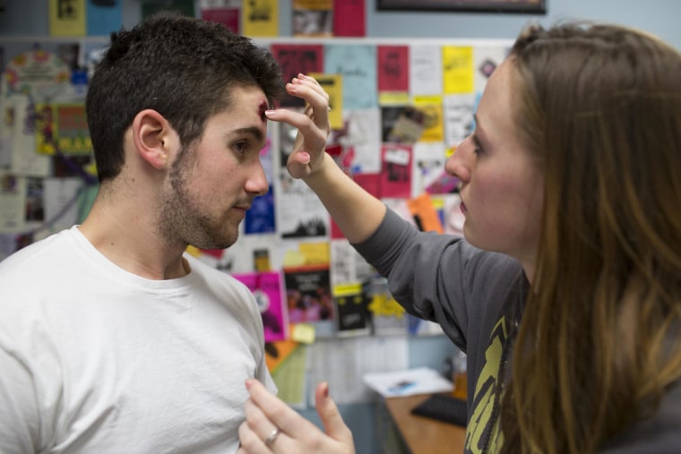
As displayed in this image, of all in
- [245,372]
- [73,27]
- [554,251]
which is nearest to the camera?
[554,251]

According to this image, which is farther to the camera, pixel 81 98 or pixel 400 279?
pixel 81 98

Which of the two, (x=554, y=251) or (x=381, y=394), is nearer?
(x=554, y=251)

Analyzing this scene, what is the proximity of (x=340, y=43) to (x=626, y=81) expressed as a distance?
1562 mm

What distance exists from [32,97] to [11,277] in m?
1.41

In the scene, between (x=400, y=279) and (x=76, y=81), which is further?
(x=76, y=81)

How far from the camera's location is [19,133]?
200 cm

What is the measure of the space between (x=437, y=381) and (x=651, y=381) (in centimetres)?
162

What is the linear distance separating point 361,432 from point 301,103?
1.42m

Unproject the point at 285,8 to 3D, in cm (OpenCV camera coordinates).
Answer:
(-22, -87, 207)

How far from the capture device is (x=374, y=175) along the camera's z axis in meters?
2.16

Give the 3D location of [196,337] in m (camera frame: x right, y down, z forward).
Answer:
(-0.28, 0.22, 1.02)

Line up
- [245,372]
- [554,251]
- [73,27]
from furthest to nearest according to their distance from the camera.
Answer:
[73,27] → [245,372] → [554,251]

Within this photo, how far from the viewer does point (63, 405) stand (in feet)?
2.75

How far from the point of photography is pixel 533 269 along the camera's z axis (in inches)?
33.3

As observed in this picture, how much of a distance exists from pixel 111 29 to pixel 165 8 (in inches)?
8.7

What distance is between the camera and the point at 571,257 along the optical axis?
72 cm

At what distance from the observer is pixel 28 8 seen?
198 cm

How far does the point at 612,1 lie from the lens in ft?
7.45

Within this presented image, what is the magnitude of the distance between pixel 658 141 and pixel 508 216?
0.72ft

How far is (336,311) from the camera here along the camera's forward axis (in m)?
2.17

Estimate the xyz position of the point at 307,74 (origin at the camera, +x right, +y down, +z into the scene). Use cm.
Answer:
(-13, -61, 207)

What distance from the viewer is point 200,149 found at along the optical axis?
1.01 m
